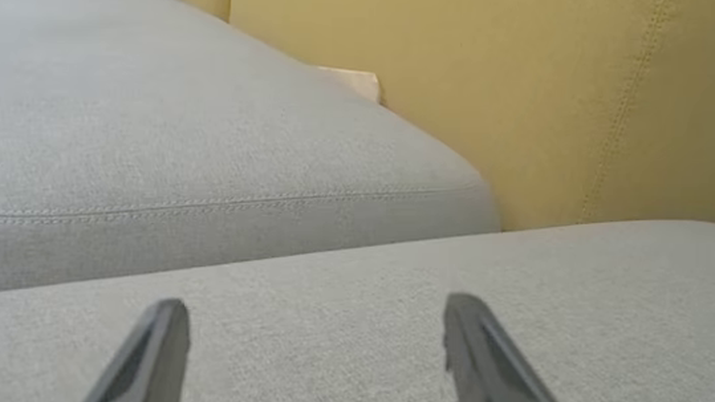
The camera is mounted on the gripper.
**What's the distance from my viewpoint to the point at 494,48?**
about 77.8 centimeters

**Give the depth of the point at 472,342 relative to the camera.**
about 9.4 centimeters

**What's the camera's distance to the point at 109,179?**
about 50.6 centimeters

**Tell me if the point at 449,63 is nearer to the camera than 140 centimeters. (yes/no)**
yes

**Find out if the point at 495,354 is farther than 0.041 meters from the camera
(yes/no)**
yes

